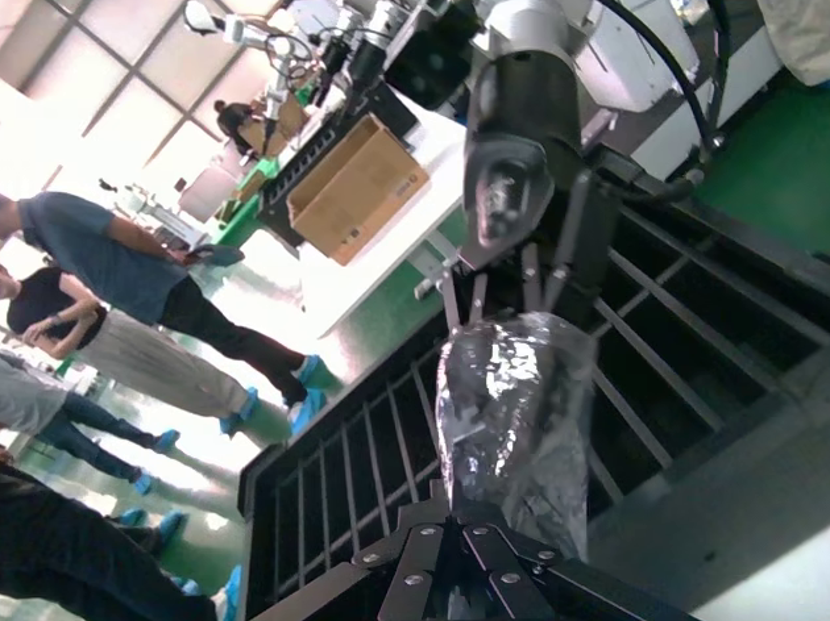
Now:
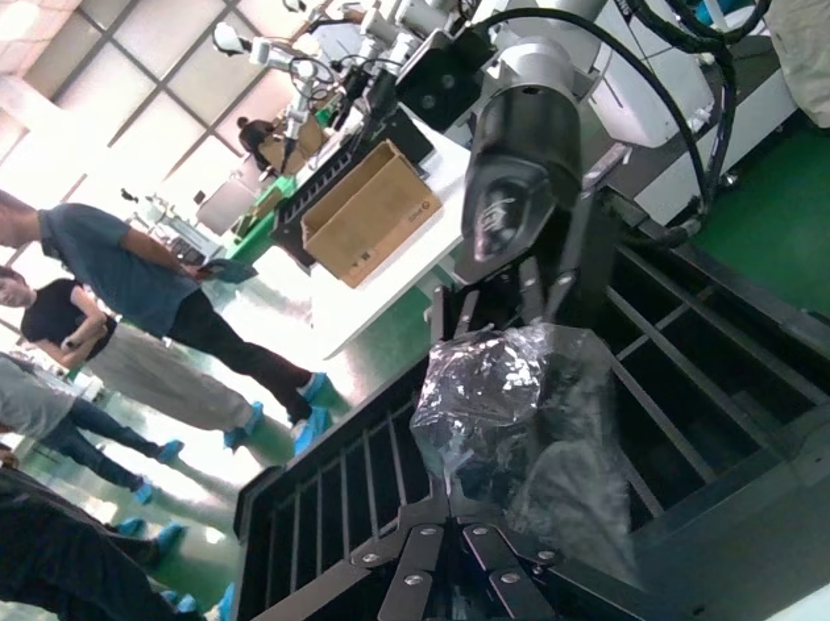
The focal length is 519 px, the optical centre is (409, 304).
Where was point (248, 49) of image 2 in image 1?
[221, 27]
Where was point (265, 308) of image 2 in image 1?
[254, 294]
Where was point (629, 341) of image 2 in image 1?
[629, 297]
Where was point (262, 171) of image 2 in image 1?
[243, 155]
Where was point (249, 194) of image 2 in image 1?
[231, 179]
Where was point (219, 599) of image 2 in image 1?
[225, 582]
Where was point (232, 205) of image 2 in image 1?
[214, 192]
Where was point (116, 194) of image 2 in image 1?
[94, 184]
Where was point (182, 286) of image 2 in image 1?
[170, 273]
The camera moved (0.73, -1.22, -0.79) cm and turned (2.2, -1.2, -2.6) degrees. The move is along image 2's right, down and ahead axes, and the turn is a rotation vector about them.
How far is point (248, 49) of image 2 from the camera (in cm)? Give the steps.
In image 1: (221, 27)
Lens distortion: small
Corrected for the turn = (221, 27) rotated by (-2.2, 1.2, 2.6) degrees = (249, 46)
Shift in y = 46 − 49 = -3 px, too small to triangulate
Estimated depth ≈ 263.3 cm
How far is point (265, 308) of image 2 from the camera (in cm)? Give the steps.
In image 1: (254, 294)
Lens distortion: small
Corrected for the turn = (254, 294) rotated by (-2.2, 1.2, 2.6) degrees = (266, 307)
Shift in x = 266 − 265 = 1 px, too small to triangulate
Estimated depth ≈ 409.3 cm
